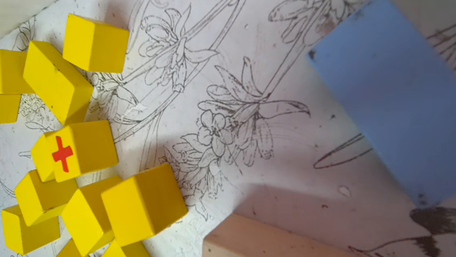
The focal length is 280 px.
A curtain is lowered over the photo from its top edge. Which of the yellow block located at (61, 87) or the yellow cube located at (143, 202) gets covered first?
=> the yellow block
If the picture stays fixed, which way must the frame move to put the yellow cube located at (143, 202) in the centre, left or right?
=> left
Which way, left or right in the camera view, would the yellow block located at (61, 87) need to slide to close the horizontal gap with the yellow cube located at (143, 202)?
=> right
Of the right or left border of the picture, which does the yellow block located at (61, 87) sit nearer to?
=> left
